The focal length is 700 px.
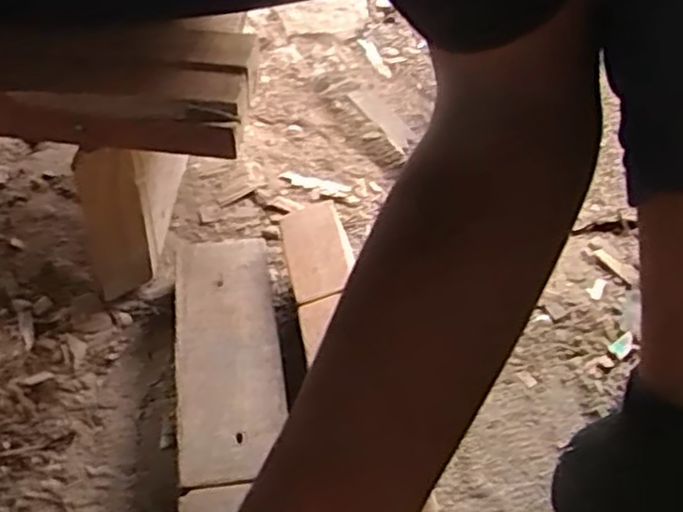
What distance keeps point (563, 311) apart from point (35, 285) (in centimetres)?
32.3

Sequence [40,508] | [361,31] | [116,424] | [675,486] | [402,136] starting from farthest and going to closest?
[361,31] → [402,136] → [116,424] → [40,508] → [675,486]

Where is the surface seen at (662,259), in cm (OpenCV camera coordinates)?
(11.8, 0.1, 25.8)

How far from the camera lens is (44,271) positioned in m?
0.438

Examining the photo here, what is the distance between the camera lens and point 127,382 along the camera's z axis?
15.80 inches

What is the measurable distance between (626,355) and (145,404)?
0.907 feet

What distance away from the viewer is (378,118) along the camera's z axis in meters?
0.611

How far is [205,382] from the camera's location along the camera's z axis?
363 millimetres

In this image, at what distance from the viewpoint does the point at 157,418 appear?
39.3 cm

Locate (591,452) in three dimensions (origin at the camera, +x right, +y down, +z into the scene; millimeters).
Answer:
(110, 87, 311)

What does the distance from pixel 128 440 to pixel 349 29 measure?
475 mm

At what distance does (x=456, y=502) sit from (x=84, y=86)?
0.902ft

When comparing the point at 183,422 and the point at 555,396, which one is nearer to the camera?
the point at 183,422

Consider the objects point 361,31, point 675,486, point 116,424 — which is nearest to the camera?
point 675,486

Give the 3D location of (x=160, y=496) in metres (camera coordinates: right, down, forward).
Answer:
(-0.095, 0.126, 0.370)

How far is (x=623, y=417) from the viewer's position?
291 millimetres

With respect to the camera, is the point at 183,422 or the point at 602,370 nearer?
the point at 183,422

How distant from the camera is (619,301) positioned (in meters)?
0.436

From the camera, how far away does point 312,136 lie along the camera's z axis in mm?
588

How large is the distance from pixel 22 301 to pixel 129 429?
10.7 centimetres

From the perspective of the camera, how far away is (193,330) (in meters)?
0.384

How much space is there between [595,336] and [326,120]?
0.988 ft

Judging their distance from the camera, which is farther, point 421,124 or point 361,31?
point 361,31
